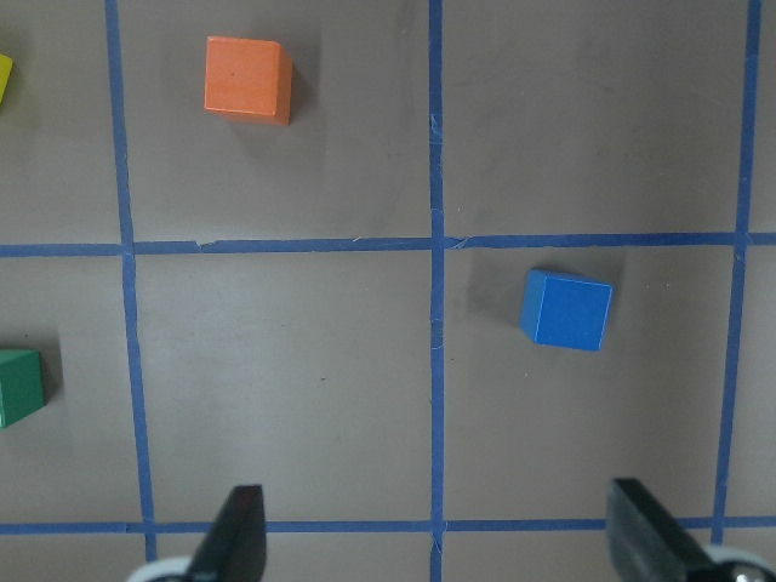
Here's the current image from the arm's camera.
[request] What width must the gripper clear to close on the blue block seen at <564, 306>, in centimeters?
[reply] about 6.2 cm
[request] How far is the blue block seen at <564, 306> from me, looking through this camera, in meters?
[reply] about 0.395 m
